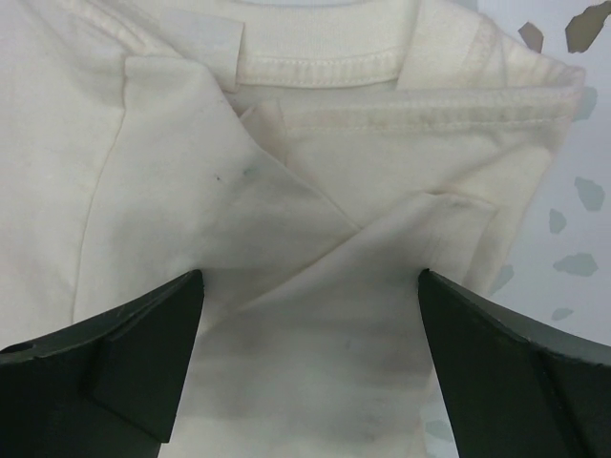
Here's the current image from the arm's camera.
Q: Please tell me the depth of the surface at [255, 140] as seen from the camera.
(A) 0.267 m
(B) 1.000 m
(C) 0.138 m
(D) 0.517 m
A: C
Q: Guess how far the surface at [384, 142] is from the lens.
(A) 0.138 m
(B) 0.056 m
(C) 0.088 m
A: A
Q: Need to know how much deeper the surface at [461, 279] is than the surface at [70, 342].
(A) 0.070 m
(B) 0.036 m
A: A
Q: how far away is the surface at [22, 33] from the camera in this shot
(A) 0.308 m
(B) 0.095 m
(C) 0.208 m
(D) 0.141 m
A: D
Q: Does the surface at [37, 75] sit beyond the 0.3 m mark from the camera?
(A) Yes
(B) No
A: B
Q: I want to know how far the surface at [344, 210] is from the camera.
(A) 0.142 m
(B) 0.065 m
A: A
